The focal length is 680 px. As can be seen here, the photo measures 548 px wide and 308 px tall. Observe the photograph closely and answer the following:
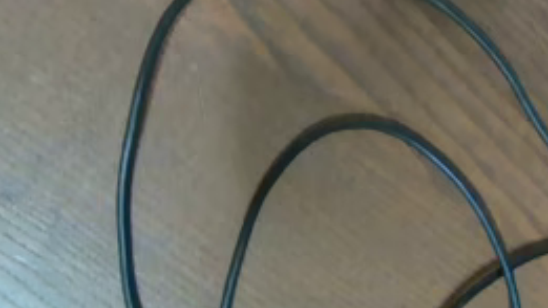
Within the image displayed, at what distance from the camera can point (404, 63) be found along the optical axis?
31.5 cm

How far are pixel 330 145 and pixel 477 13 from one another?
0.324ft

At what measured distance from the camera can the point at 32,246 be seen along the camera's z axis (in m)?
0.282

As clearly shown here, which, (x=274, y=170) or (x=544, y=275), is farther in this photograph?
(x=544, y=275)

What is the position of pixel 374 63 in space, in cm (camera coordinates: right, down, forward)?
(4.7, -4.2, 31.3)

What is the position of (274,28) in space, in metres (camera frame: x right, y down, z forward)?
(0.001, -0.056, 0.304)

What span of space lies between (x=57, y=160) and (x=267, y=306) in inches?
4.22

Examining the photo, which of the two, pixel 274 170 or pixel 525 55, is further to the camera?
pixel 525 55

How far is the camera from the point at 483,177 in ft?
1.052

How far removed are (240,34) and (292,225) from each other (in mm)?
87

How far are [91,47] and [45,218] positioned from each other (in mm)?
73

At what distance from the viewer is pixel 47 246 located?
0.929 feet

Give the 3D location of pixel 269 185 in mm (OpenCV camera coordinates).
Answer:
(-1, 14, 301)

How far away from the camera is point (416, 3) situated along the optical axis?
31.8 cm

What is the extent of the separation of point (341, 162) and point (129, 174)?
9.2cm

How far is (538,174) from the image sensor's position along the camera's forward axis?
1.070 ft

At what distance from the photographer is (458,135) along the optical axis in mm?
319

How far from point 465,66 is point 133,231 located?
0.170 metres

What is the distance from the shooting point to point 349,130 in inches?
12.17

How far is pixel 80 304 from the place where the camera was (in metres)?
0.284
